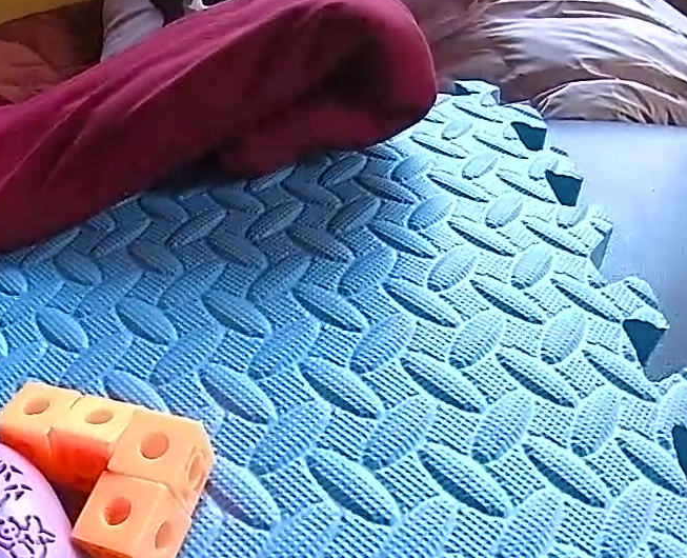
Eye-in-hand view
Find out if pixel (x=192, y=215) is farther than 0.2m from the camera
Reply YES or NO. YES.
